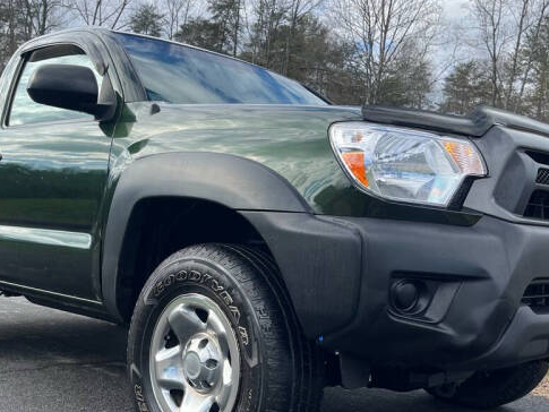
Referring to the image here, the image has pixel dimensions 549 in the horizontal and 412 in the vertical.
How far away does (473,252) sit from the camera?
2.01m

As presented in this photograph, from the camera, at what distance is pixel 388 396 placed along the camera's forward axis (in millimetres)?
3844

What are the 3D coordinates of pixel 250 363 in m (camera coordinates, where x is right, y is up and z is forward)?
(-0.08, -0.53, 2.17)

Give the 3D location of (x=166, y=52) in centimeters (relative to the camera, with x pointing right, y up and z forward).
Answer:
(-58, 83, 358)

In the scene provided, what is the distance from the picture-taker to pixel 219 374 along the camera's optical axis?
7.72 ft

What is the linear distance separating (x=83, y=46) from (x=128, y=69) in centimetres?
46

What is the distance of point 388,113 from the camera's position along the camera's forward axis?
2.20 metres

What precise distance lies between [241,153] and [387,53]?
25.0 m

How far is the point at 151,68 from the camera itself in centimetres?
330

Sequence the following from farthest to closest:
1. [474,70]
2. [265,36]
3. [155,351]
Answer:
[265,36] > [474,70] > [155,351]

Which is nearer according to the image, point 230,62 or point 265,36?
point 230,62

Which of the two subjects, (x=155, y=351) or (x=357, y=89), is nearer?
(x=155, y=351)

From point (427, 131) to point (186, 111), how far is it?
1.04 m

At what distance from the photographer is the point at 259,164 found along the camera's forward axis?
2322mm

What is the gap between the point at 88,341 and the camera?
197 inches

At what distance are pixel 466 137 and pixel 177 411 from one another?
1458mm

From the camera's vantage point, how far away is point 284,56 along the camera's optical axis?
101ft

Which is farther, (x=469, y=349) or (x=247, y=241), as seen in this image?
(x=247, y=241)

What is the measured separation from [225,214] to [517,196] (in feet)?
3.83

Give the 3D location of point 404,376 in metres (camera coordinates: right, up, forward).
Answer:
(0.45, -0.60, 2.27)

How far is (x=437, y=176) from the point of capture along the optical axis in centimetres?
213

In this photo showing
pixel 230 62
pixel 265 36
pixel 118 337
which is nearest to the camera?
pixel 230 62

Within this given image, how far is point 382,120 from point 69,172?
1.63 meters
